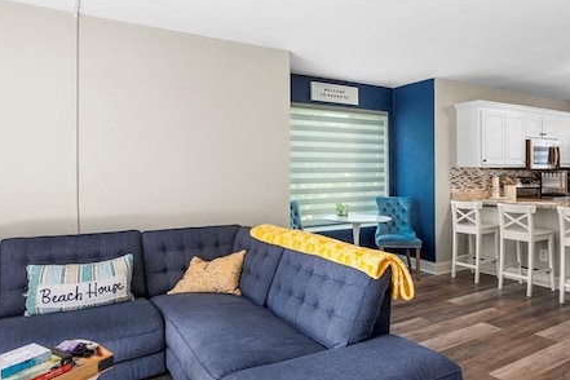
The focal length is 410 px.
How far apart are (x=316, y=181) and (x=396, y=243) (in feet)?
4.06

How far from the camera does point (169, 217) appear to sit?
11.5ft

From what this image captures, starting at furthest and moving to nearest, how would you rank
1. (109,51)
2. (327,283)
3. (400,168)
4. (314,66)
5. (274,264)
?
1. (400,168)
2. (314,66)
3. (109,51)
4. (274,264)
5. (327,283)

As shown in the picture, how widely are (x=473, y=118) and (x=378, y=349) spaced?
4101mm

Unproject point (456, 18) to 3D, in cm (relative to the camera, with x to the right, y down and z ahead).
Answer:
(137, -137, 316)

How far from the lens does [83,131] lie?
3.18 m

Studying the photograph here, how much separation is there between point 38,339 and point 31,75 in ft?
6.15

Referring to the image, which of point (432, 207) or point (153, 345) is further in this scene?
point (432, 207)

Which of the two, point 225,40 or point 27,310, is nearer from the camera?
point 27,310

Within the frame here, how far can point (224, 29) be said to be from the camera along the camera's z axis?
344 centimetres

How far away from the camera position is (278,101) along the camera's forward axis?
3.98m

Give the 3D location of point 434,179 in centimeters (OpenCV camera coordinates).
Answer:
(192, -14, 514)

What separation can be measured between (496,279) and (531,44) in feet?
8.89

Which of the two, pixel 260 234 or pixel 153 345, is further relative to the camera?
pixel 260 234

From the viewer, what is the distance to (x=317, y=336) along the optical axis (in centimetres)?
213

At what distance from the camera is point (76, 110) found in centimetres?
315

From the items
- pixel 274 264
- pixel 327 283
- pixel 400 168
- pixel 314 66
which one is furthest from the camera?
pixel 400 168

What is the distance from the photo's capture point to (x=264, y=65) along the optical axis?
391 centimetres

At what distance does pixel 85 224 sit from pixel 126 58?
4.39 ft

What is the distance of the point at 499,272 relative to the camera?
14.7 feet

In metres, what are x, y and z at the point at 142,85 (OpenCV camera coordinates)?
(-1.15, -0.85, 3.37)

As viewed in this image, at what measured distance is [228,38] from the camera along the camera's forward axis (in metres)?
3.66

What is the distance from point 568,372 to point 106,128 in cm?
367
